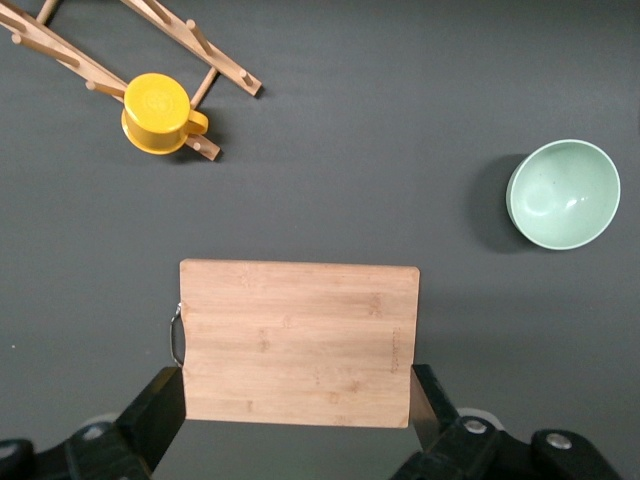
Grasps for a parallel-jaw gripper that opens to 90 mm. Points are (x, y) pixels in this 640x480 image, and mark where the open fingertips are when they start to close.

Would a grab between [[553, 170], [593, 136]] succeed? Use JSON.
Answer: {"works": true}

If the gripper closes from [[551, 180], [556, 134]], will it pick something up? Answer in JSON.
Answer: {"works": true}

